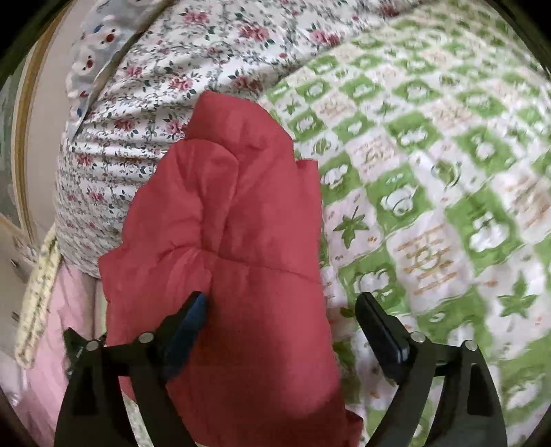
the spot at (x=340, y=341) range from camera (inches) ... 5
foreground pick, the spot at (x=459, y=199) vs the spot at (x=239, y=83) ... spot at (x=459, y=199)
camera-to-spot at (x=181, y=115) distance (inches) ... 12
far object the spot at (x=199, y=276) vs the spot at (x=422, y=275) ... spot at (x=199, y=276)
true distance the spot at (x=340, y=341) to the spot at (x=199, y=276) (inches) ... 4
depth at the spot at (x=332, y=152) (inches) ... 7
